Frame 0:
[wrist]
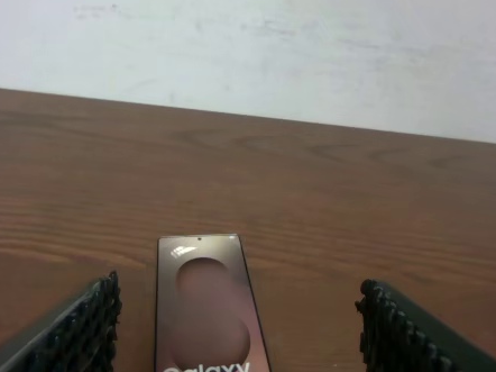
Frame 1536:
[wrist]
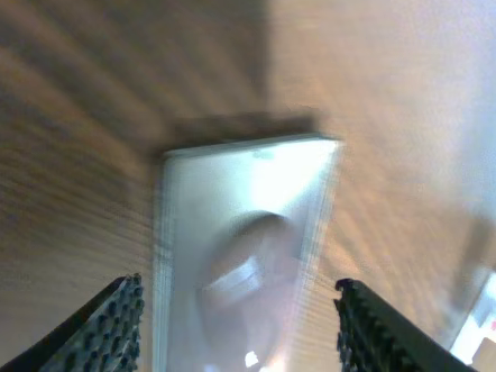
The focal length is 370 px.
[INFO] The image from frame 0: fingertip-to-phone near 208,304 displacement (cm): left: 3.1, down: 14.3, forward: 13.5
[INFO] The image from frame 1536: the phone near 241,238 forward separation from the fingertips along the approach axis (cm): 5.4
